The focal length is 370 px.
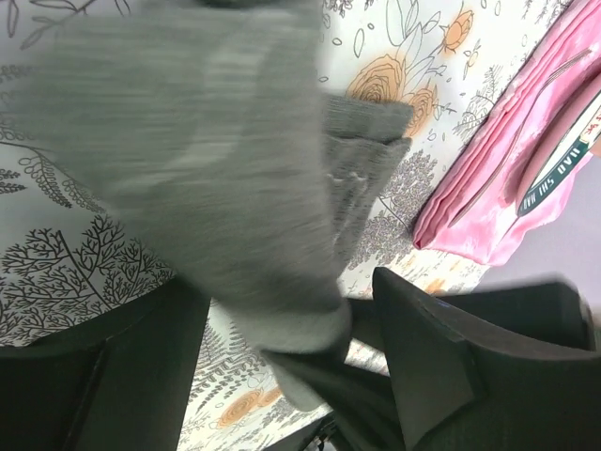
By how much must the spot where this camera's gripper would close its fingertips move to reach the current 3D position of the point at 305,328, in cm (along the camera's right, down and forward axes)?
(0.7, 2.4, 0.8)

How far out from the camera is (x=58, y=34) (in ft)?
0.245

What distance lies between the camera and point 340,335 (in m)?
0.172

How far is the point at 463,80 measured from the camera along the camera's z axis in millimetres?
197

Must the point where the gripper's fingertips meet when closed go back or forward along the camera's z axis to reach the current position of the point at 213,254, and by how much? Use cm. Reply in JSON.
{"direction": "back", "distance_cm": 3.6}

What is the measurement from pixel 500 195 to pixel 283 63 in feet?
1.264

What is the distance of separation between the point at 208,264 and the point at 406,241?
212 millimetres

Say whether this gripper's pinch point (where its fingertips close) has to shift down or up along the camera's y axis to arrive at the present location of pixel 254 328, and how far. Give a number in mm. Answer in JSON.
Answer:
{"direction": "down", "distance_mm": 22}

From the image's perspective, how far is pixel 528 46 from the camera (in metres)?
0.225

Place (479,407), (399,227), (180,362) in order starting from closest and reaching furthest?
(479,407) < (180,362) < (399,227)

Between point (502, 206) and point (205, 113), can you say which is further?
point (502, 206)

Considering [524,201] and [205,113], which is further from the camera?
[524,201]

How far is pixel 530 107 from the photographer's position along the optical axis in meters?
0.258

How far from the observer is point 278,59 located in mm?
93

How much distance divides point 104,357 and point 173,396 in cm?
4.6

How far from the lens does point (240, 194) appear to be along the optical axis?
0.104m

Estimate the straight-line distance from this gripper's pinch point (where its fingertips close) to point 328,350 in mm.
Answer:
48

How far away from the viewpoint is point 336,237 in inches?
7.83

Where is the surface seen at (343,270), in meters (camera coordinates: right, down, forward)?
(0.032, 0.026, 0.237)

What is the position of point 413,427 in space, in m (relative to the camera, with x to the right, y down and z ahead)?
(0.032, 0.053, 0.097)

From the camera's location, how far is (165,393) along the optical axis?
100 millimetres

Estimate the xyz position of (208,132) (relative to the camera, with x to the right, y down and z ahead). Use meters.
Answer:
(-0.021, -0.024, 0.091)

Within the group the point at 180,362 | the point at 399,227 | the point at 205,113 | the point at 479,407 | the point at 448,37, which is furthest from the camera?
the point at 399,227

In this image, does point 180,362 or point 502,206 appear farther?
point 502,206

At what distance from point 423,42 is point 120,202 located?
13.7 cm

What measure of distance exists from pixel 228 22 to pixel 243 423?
0.308 metres
